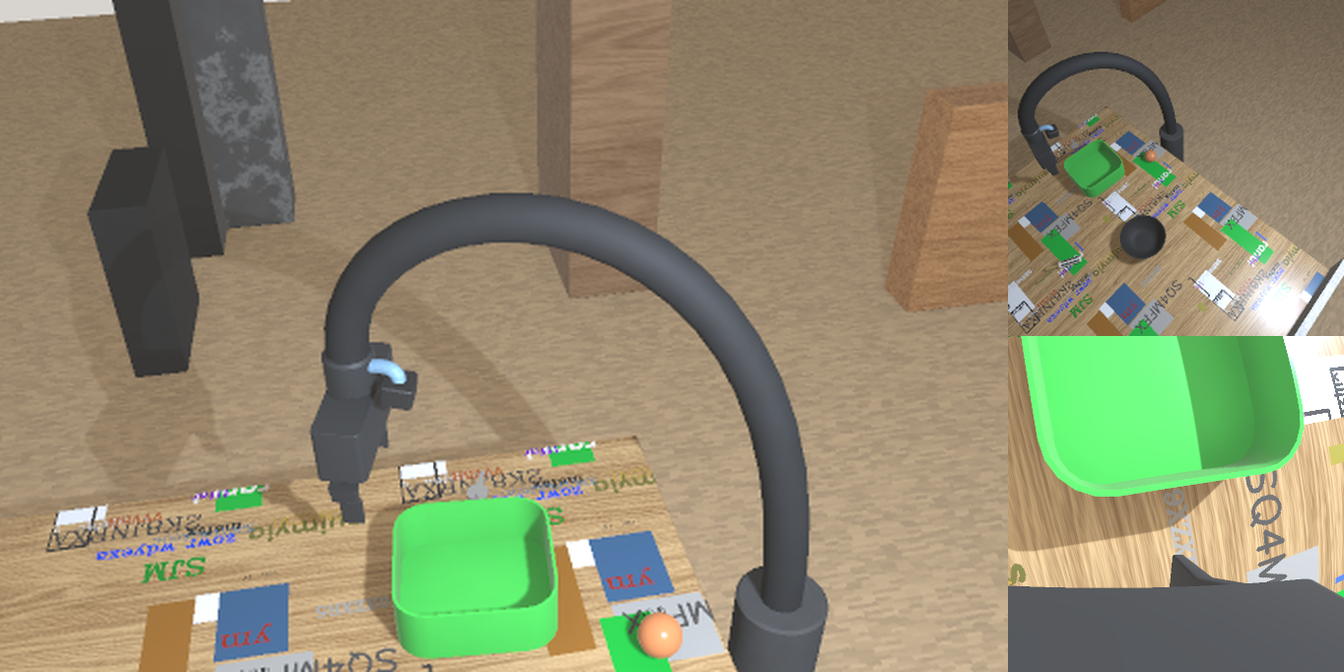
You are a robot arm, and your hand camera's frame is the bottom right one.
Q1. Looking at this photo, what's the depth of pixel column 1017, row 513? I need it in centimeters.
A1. It's 19.7 centimeters away.

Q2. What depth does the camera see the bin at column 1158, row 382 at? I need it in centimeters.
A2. 21.0 centimeters from the camera.

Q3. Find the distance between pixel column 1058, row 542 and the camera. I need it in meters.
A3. 0.207 meters or so.

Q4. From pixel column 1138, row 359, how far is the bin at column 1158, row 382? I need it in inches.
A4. 0.8 inches or so.

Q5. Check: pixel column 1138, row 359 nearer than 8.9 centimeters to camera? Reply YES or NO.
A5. NO

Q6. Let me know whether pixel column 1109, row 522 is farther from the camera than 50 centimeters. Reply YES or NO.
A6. NO

